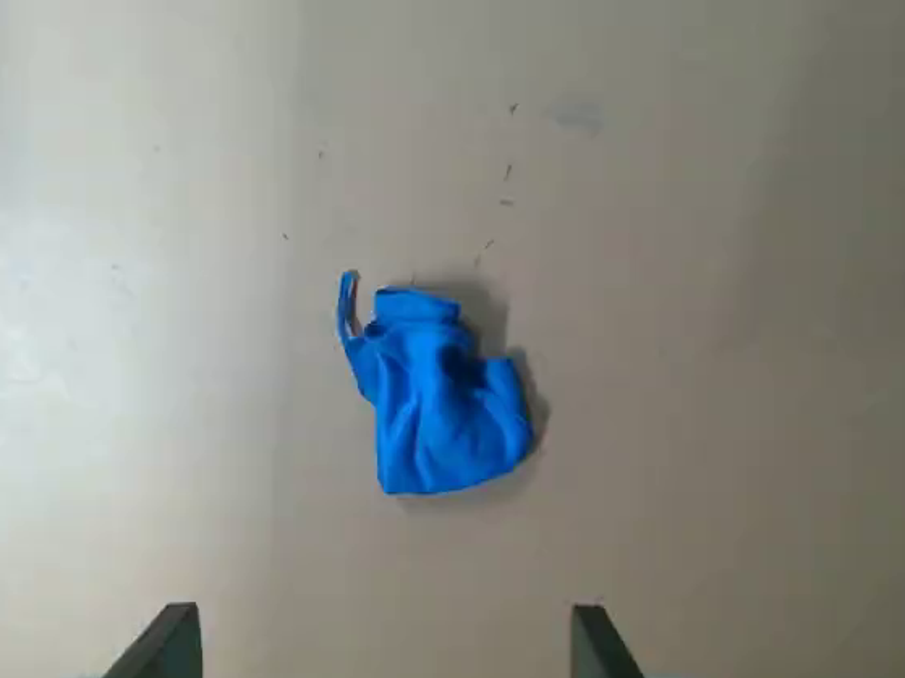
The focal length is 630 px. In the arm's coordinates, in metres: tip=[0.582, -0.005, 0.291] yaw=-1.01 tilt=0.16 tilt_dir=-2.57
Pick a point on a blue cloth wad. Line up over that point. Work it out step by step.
Blue cloth wad: at (437, 413)
Going straight down, the gripper lands at: (411, 367)
Gap right in the image ≈ 0.017 m
Gap up in the image ≈ -0.028 m
Image right, in the arm's axes = (cos(yaw), sin(yaw)) = (cos(-1.01), sin(-1.01)) = (0.532, -0.847)
Image up, in the arm's axes = (-sin(yaw), cos(yaw)) = (0.847, 0.532)
Move = gap right × image right + gap up × image up = 0.017 × (0.532, -0.847) + (-0.028) × (0.847, 0.532) = (-0.015, -0.029) m
New position = tip + move = (0.582, -0.005) + (-0.015, -0.029) = (0.567, -0.034) m
Distance to move = √((-0.015)² + (-0.029)²) = 0.033 m
Lined up already (within 0.02 m)? 0.033 ≥ 0.02, so no
